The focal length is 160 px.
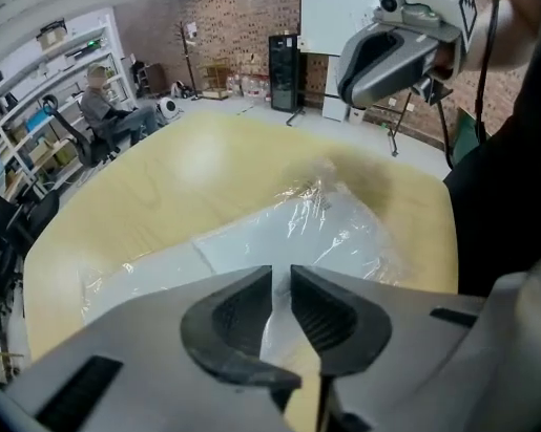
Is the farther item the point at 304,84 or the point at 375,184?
the point at 304,84

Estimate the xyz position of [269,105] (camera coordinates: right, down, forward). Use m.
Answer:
(-0.032, -1.736, 2.117)

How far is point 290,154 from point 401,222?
17.5 centimetres

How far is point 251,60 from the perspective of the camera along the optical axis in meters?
1.56

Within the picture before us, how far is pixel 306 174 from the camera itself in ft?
0.65

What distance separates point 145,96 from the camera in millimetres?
3621

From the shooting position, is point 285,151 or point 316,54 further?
point 316,54

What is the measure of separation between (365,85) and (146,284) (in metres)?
0.26

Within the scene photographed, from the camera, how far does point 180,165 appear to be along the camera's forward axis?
22.9 centimetres

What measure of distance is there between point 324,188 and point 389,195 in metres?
0.09

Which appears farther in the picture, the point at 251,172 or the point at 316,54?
the point at 316,54

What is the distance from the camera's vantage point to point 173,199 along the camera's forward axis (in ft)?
0.62

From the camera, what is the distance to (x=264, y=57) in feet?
4.82

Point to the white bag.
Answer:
(310, 233)

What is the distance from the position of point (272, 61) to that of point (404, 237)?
7.790 feet

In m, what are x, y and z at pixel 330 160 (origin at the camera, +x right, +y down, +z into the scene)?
(0.088, -0.079, 0.211)

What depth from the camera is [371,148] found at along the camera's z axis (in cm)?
141.0

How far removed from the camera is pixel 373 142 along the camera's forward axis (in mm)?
1479
